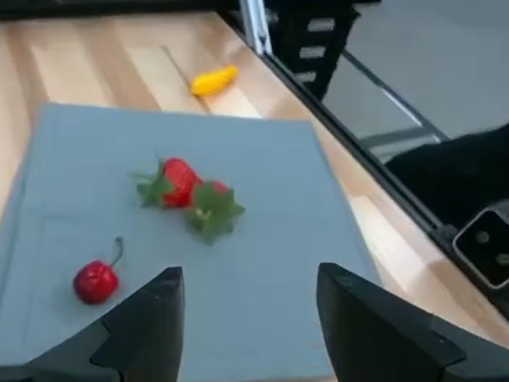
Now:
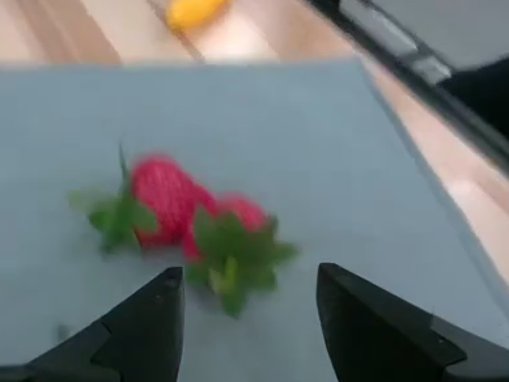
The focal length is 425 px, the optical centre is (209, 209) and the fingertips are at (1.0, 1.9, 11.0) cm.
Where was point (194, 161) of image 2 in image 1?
[197, 165]
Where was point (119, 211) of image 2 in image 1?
[154, 184]
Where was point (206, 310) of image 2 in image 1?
[193, 240]
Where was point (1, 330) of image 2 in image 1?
[86, 236]
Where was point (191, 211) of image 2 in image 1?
[192, 187]
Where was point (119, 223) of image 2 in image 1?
[153, 190]
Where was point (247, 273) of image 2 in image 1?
[217, 221]
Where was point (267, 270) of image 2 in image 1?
[228, 220]
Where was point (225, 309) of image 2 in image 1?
[205, 241]
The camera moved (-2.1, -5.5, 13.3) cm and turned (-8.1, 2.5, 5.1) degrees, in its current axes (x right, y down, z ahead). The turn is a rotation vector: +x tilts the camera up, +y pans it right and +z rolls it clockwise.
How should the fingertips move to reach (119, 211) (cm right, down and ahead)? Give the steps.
Same point in image 1: (154, 184)
Lens distortion: small
Without the rotation = (154, 184) rotated by (8.1, -2.5, -5.1) degrees = (129, 128)
Parallax in y = 128 - 211 = -83 px
Pixels from centre = 128 - 209 = -81 px
Depth = (focal length * move down - pixels from centre * move ahead) / parallax = (425 * (-5.5) - (-81) * 13.3) / (-83) = (-2337.5 - (-1077.3)) / (-83) = -1260.2 / (-83) = 15.2 cm
Right of the camera = (x - centre x) * depth / focal length = (119 - 209) * 15.2 / 425 = -3.2 cm
Down from the camera = (y - centre y) * depth / focal length = (211 - 209) * 15.2 / 425 = 0.1 cm
From the fingertips = (right, down, depth) - fingertips = (-3.2, 0.1, 15.2) - (1.0, 1.9, 11.0) = (-4.2, -1.8, 4.2) cm
Would closing now pinch that exact spot? no
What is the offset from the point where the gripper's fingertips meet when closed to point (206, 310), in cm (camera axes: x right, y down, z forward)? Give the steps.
Same point in image 1: (193, 240)
Lens distortion: small
Without the rotation = (193, 240) rotated by (8.1, -2.5, -5.1) degrees = (175, 182)
Parallax in y = 182 - 310 = -128 px
Pixels from centre = 182 - 209 = -27 px
Depth = (focal length * move down - pixels from centre * move ahead) / parallax = (425 * (-5.5) - (-27) * 13.3) / (-128) = (-2337.5 - (-359.1)) / (-128) = -1978.4 / (-128) = 15.5 cm
Right of the camera = (x - centre x) * depth / focal length = (206 - 209) * 15.5 / 425 = -0.1 cm
Down from the camera = (y - centre y) * depth / focal length = (310 - 209) * 15.5 / 425 = 3.7 cm
From the fingertips = (right, down, depth) - fingertips = (-0.1, 3.7, 15.5) - (1.0, 1.9, 11.0) = (-1.1, 1.8, 4.5) cm
Would closing now pinch that exact spot? no
